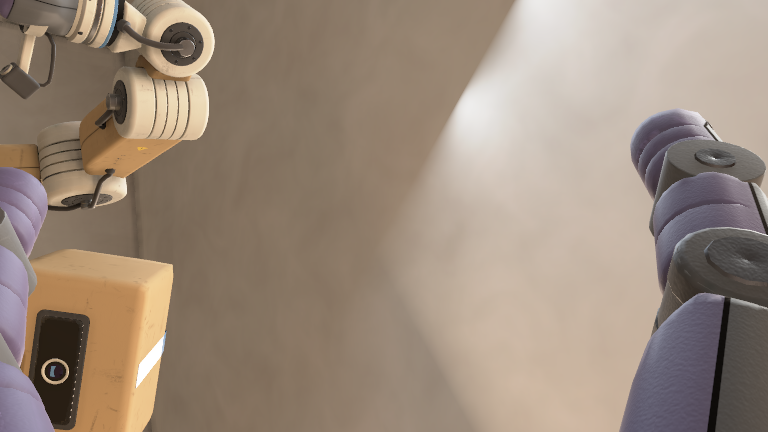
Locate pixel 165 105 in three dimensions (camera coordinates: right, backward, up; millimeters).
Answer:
(-206, -562, 104)

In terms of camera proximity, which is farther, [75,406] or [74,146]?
[74,146]

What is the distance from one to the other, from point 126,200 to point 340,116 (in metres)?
2.238

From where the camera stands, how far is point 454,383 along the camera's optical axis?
208.5cm

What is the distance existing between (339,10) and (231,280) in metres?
1.505

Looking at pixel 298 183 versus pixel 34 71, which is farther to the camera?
pixel 34 71

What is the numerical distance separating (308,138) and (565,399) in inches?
64.56

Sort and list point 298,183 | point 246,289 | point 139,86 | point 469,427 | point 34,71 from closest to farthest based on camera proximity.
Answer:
1. point 139,86
2. point 469,427
3. point 298,183
4. point 246,289
5. point 34,71

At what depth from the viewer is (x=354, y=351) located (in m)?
2.465

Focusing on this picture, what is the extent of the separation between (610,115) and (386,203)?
3.124 ft

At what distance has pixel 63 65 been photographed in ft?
13.787

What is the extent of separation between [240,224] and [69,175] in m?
2.540

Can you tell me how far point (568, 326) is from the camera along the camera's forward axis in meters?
1.797

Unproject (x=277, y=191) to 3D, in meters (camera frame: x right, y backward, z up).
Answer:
(-0.529, -2.956, 0.122)

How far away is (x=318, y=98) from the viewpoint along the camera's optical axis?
2774mm

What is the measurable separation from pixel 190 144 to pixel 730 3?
2983 mm

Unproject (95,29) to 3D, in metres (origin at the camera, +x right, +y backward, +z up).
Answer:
(-0.241, -0.498, 0.156)

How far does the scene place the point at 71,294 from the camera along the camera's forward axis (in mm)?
540

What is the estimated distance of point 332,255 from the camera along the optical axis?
2.614m

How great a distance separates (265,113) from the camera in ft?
10.133

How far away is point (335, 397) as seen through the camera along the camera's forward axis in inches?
99.51

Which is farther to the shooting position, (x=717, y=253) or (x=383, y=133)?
(x=383, y=133)

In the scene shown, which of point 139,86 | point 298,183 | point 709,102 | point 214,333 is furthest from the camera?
point 214,333
